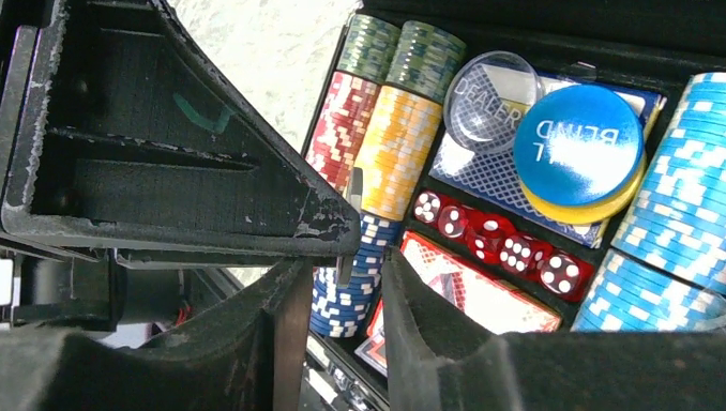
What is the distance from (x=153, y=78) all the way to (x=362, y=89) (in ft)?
0.54

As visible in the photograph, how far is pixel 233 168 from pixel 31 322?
0.32m

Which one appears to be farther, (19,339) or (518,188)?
(518,188)

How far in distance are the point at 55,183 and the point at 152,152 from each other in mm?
22

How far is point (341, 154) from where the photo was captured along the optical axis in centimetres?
27.9

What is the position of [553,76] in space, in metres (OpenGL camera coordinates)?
(0.085, 0.058, -0.206)

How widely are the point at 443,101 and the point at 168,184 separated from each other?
6.54 inches

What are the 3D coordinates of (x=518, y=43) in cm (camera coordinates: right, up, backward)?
(7.1, 7.4, -20.9)

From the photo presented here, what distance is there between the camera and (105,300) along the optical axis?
0.38 meters

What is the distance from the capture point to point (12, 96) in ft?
0.32

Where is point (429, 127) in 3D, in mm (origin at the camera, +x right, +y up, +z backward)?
(36, 41, -247)

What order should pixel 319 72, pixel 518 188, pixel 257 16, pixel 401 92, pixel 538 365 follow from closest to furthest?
pixel 538 365 < pixel 518 188 < pixel 401 92 < pixel 319 72 < pixel 257 16

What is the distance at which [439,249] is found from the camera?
0.24 meters

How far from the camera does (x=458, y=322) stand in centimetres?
8.4

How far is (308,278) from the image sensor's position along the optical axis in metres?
0.13

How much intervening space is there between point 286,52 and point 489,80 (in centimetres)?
23.2

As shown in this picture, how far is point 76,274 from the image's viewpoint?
36.5 cm

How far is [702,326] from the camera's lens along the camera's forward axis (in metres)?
0.15

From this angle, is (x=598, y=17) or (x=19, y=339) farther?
(x=598, y=17)

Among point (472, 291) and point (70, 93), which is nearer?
point (70, 93)

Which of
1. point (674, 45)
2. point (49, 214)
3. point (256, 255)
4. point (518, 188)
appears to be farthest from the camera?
point (518, 188)

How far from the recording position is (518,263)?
0.21 metres

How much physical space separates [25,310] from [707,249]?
0.41 m
